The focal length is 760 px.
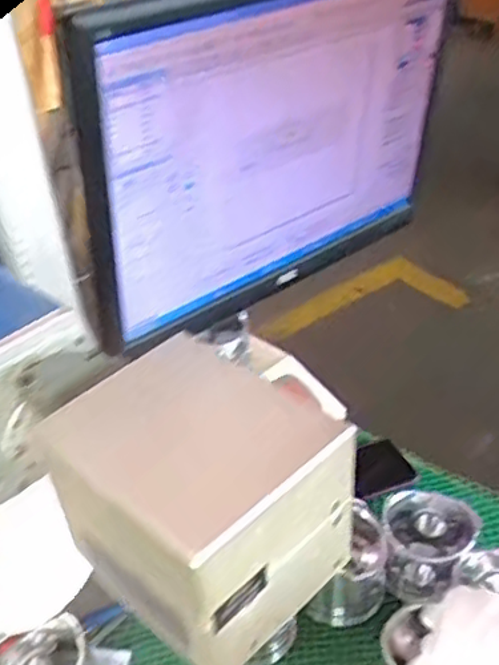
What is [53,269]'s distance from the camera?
22.73 inches

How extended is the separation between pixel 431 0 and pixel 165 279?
360mm

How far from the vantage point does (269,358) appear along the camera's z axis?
3.231 feet

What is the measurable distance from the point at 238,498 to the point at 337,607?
1.480ft

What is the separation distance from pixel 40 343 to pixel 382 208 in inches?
21.21

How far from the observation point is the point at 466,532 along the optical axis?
0.751m

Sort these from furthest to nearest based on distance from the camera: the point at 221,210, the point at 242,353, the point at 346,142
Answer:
1. the point at 242,353
2. the point at 346,142
3. the point at 221,210

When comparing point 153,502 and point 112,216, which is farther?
point 112,216

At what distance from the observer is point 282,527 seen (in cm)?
32.0

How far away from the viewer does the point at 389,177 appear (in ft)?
2.785

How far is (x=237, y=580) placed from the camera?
304mm

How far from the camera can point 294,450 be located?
332mm

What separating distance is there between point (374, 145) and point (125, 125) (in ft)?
1.065

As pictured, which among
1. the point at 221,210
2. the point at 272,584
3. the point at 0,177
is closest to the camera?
the point at 272,584

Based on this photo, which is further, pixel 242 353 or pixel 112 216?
pixel 242 353

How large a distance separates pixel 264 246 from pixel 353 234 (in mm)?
156

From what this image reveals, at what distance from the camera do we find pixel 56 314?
1.421 feet

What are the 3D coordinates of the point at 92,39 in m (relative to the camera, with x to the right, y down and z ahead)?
(-0.105, -0.194, 0.517)

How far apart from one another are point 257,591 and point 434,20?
0.628 m

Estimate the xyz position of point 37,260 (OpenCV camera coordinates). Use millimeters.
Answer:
(-158, -54, 565)

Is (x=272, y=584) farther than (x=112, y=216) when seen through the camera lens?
No

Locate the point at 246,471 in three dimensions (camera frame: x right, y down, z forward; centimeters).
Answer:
(-0.1, 6.2, 33.7)

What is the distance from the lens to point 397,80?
0.774 m
